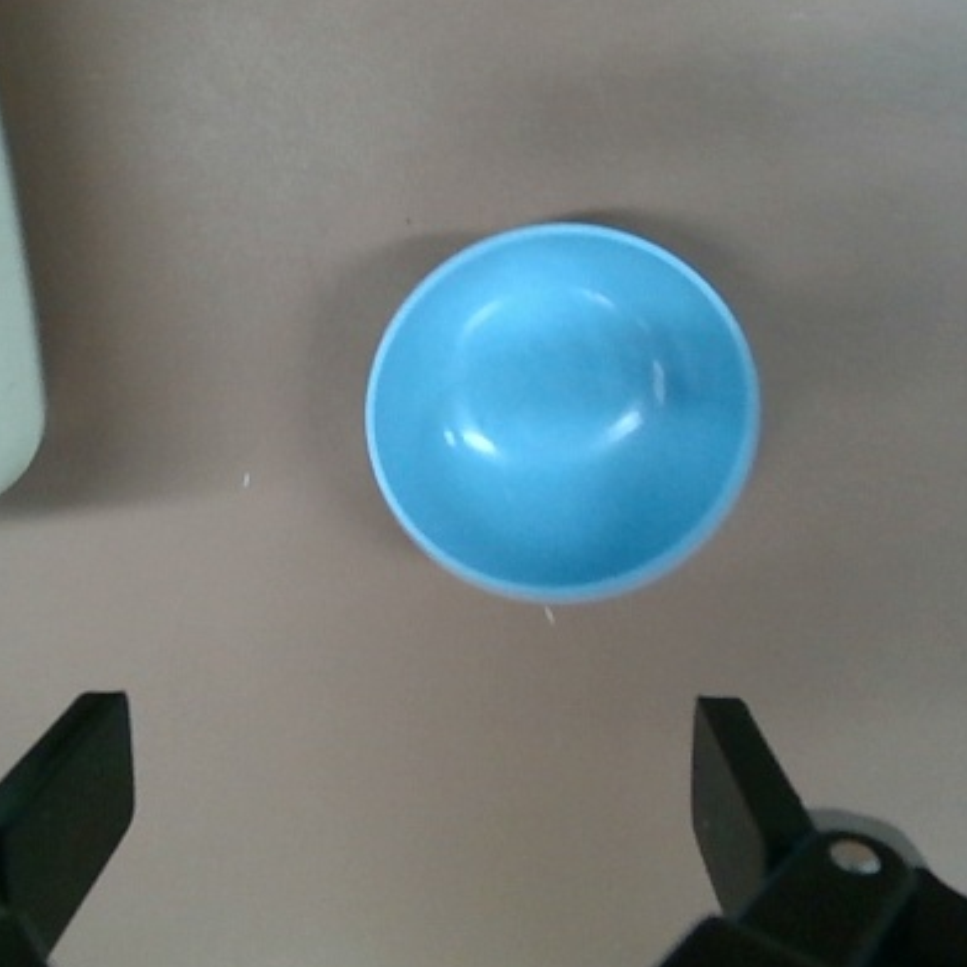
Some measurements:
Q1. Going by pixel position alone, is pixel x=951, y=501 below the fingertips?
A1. No.

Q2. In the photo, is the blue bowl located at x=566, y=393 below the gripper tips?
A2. No.

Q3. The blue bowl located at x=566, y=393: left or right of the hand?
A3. Right.

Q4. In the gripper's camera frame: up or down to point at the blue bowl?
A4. Up.

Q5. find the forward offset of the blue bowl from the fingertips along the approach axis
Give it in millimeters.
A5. 206 mm.

